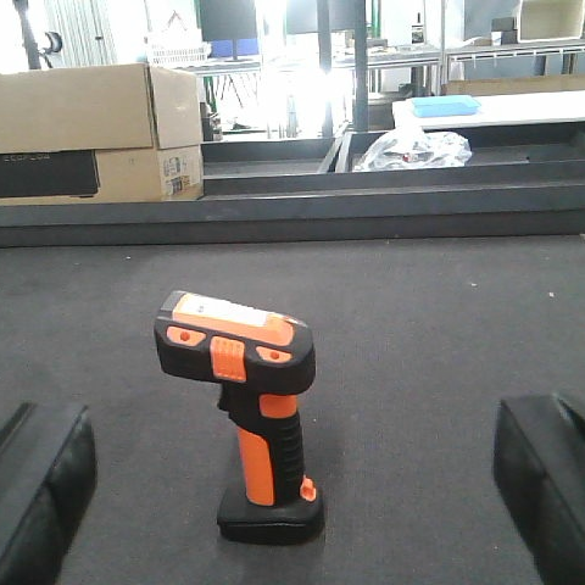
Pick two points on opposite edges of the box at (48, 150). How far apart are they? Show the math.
Real size ≈ 22.4 cm
Edges: (46, 70), (50, 203)
Size in pixels = √((50 − 46)² + (203 − 70)²) = 133 px
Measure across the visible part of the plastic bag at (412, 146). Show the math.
Real size ≈ 27.3 cm
Edges: (368, 149), (468, 144)
Size in pixels = √((468 − 368)² + (149 − 144)²) = 100 px
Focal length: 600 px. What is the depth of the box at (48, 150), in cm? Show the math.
Depth = focal length × real size / size in pixels = 600 × 22.4 / 133 = 101.1 cm
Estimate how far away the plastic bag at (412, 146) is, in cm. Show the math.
Depth = focal length × real size / size in pixels = 600 × 27.3 / 100 = 163.8 cm
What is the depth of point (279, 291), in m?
0.842
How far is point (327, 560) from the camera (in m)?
0.428
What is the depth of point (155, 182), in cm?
104.0
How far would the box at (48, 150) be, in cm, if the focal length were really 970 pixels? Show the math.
Depth = focal length × real size / size in pixels = 970 × 22.4 / 133 = 163.4 cm
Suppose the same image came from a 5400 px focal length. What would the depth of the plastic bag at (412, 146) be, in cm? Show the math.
Depth = focal length × real size / size in pixels = 5400 × 27.3 / 100 = 1474.2 cm
